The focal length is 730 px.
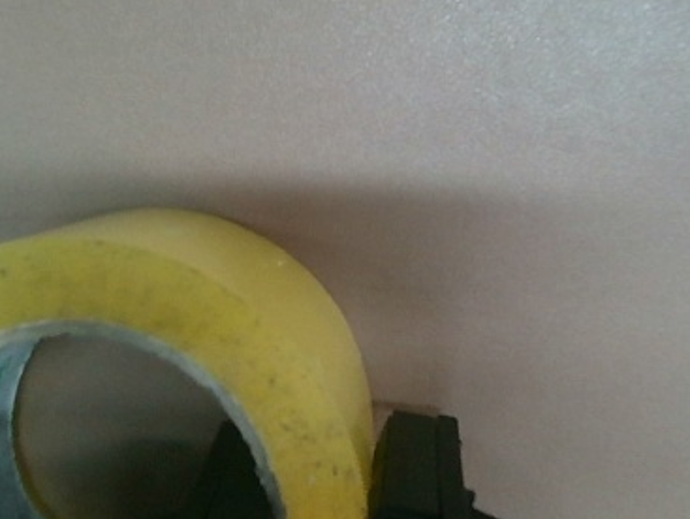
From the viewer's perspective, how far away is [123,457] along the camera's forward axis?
18.9 centimetres

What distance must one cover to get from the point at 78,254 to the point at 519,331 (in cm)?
10.1

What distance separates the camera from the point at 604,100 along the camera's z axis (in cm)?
16.0

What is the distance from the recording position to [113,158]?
0.174 metres

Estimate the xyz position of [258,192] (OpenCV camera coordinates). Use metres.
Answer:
(-0.020, -0.016, 0.172)

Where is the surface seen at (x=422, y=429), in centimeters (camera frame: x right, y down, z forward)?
(1.6, 3.4, 14.7)

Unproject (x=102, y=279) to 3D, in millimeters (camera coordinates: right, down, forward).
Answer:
(-41, 3, 126)

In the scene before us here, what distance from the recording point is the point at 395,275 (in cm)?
17.3

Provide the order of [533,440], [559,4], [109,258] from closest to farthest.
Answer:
1. [109,258]
2. [559,4]
3. [533,440]

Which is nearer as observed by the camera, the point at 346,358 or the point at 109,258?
the point at 109,258

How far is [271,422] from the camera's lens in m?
0.128

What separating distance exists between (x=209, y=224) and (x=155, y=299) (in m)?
0.040

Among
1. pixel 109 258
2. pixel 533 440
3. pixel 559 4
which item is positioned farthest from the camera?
pixel 533 440

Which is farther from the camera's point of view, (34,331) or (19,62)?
(19,62)

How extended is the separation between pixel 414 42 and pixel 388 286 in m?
0.057

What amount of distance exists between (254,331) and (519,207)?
0.073 m

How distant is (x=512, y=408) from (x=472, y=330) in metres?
0.022

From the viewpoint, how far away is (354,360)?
0.165 metres

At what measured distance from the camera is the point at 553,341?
173 millimetres

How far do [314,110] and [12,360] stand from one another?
92 mm

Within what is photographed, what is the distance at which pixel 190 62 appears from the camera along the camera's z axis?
0.168 metres

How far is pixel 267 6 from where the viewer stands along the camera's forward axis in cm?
16.4

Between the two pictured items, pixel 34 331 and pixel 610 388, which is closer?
pixel 34 331
